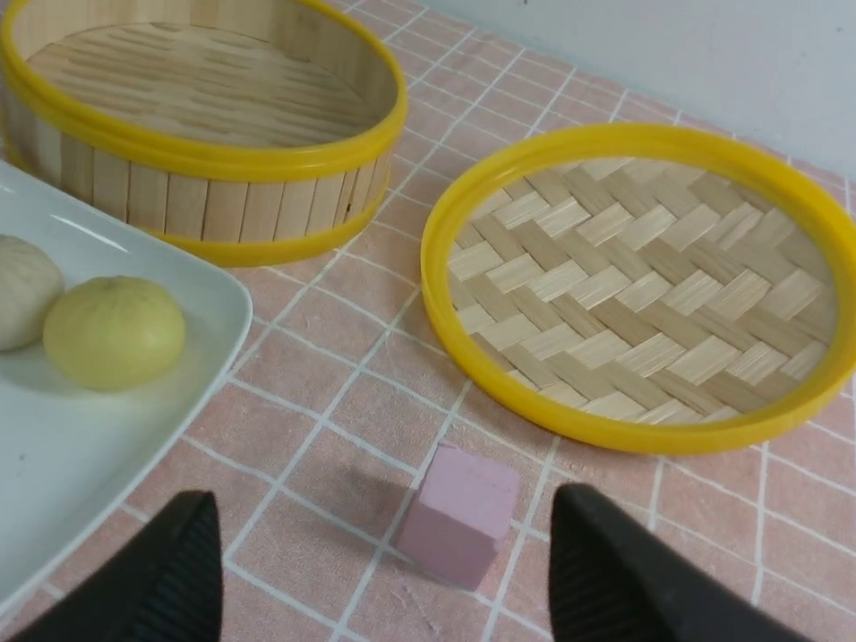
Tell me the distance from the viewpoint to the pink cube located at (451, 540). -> About 29.8 centimeters.
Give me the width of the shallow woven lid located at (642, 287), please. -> About 19.0 centimeters.
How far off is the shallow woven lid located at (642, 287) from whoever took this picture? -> About 44.0 centimeters.
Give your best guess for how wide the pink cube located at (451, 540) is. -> About 3.5 centimeters.
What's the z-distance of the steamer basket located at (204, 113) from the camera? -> About 47.1 centimeters.
